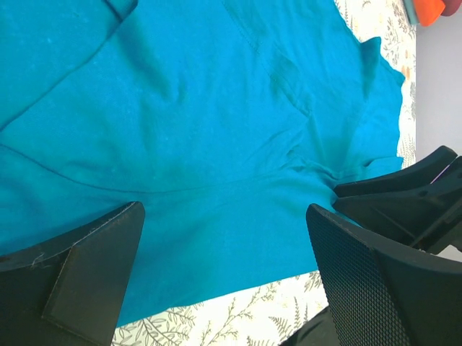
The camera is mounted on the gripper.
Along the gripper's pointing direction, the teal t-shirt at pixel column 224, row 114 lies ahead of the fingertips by 7.8 cm.
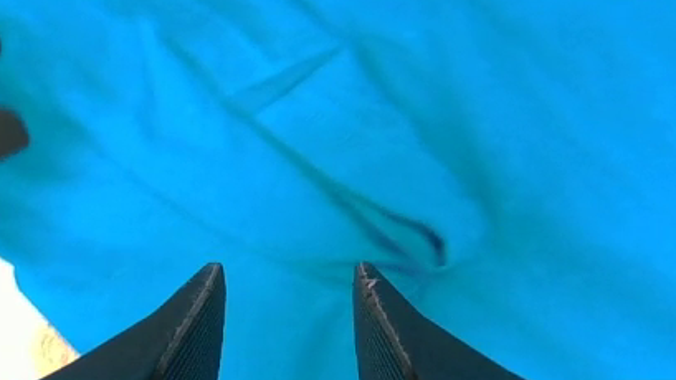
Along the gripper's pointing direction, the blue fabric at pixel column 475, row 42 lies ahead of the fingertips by 8.8 cm.
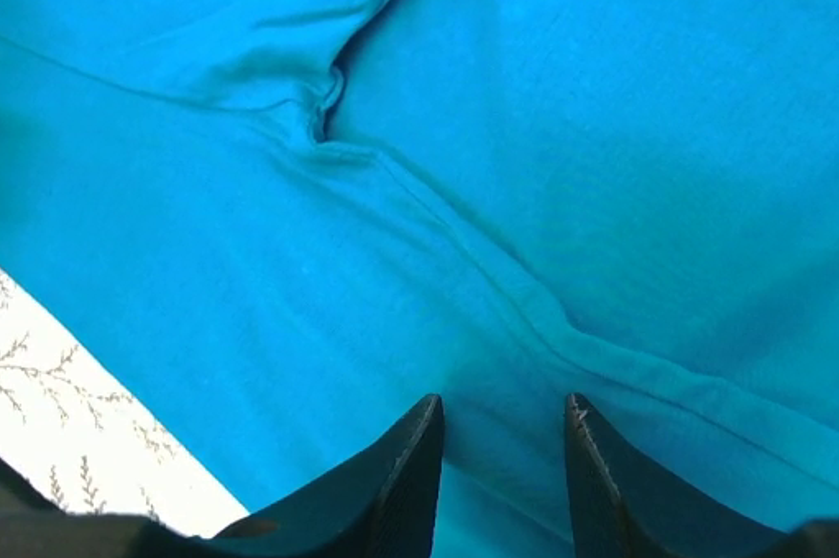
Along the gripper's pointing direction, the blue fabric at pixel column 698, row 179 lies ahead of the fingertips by 2.6 cm.
